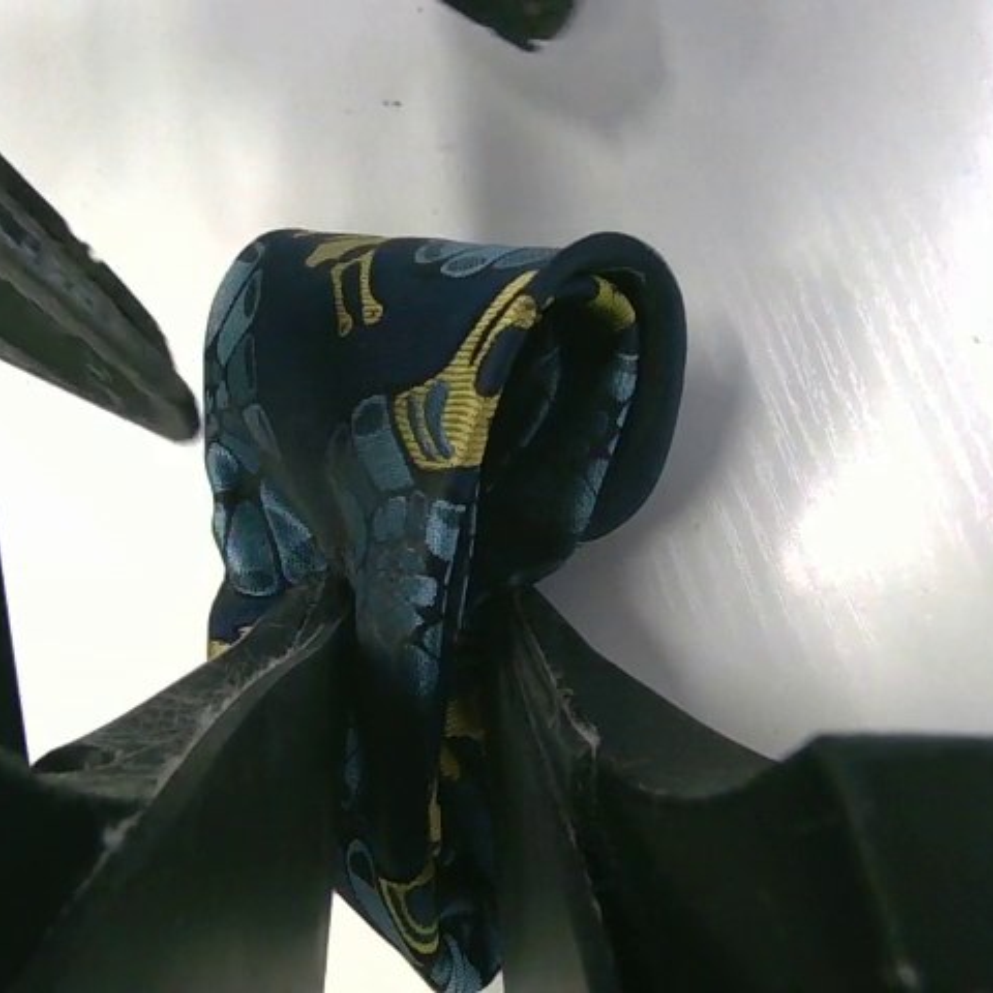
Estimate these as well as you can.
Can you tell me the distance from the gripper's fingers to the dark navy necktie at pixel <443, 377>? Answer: Around 0.056m to the dark navy necktie at pixel <443, 377>.
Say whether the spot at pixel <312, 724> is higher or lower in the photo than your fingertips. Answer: In the photo, the spot at pixel <312, 724> appears lower than the fingertips.
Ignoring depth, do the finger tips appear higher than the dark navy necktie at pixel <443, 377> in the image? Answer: No.
